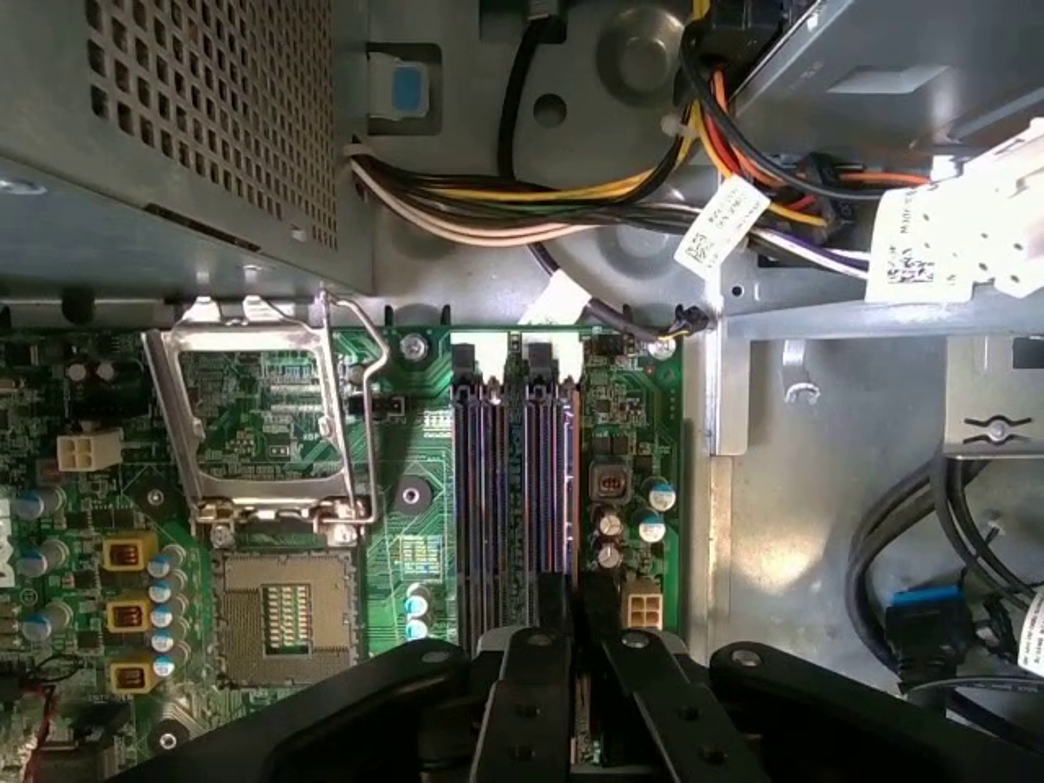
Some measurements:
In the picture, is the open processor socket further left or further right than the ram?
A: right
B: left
B: left
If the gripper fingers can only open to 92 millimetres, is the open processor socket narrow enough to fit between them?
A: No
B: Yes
B: Yes
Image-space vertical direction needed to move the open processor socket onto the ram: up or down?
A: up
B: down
A: up
